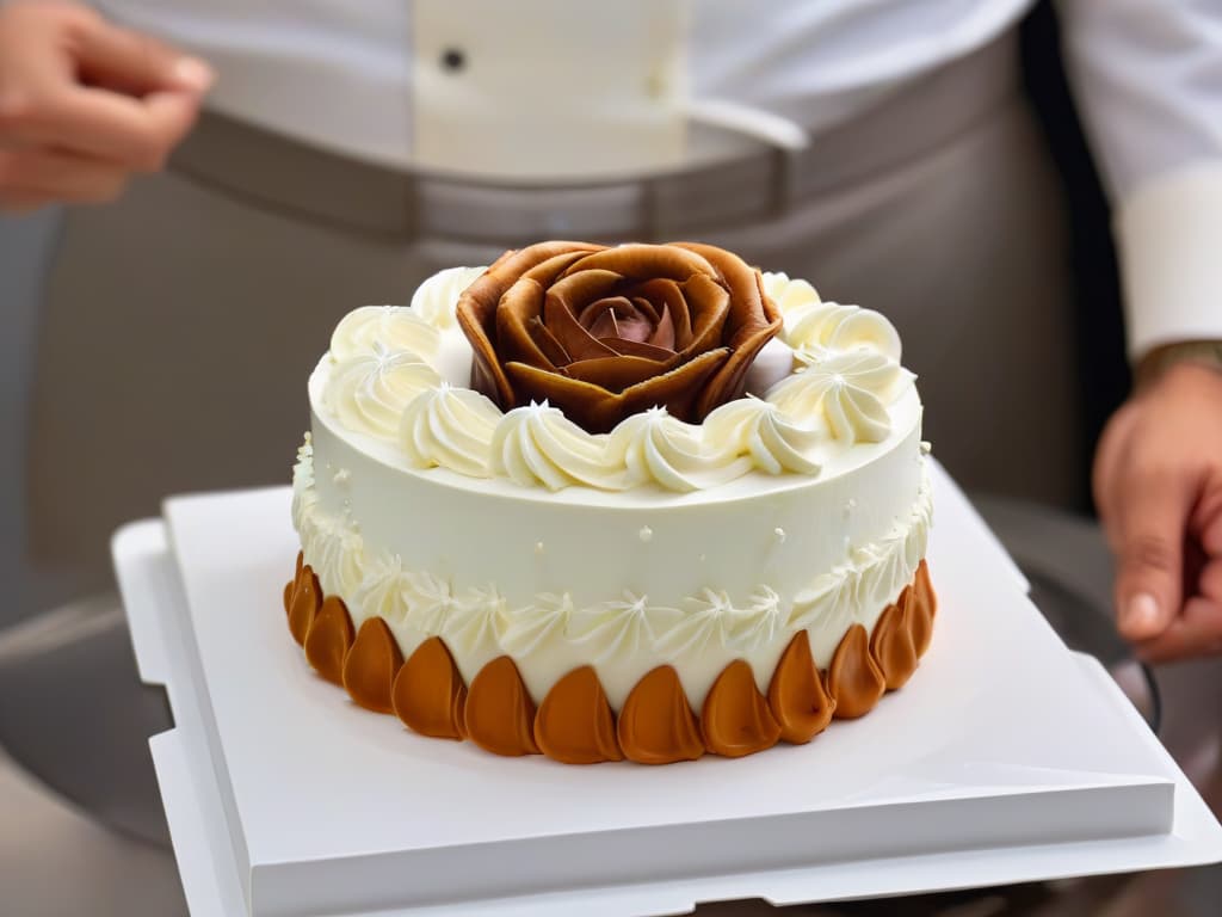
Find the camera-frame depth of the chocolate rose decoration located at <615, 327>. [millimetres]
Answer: 817 millimetres.
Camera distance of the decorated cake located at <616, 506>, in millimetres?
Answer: 786 millimetres.
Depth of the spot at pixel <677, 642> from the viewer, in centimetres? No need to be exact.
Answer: 81 centimetres.
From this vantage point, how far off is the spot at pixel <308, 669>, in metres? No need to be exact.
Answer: 0.87 metres.
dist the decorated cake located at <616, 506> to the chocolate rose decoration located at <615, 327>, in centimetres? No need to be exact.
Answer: 6 centimetres.
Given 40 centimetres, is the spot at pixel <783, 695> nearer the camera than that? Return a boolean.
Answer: False
